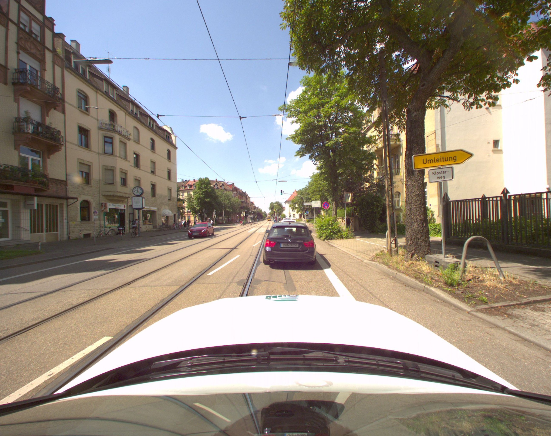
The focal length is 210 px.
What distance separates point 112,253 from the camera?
11.1 m

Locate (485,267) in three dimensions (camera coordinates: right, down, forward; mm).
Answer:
(5329, 1283, 5337)

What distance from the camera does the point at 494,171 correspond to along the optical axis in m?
17.8

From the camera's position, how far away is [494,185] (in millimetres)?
17744

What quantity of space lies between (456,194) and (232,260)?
20.0m

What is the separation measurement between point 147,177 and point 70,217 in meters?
13.0

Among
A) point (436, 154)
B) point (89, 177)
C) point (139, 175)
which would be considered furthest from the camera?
point (139, 175)

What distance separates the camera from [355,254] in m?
8.77

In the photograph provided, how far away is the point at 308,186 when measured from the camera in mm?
53437

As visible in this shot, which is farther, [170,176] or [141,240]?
[170,176]

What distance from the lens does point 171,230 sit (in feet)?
110

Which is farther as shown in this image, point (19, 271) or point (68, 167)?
point (68, 167)

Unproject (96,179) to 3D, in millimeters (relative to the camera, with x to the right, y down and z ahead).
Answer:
(-18632, -3714, 21006)

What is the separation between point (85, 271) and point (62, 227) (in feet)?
53.7

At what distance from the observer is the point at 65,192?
1783cm

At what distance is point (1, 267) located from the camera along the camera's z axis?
26.2 feet

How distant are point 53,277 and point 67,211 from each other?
16561 millimetres

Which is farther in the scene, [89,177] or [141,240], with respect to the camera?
[89,177]

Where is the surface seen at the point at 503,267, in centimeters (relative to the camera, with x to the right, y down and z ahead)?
(593, 131, 544)

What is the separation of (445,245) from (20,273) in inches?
653

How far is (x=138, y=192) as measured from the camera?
20968mm

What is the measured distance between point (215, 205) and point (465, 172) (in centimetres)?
5192

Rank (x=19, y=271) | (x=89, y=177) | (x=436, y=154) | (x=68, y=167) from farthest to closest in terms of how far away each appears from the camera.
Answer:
(x=89, y=177), (x=68, y=167), (x=19, y=271), (x=436, y=154)
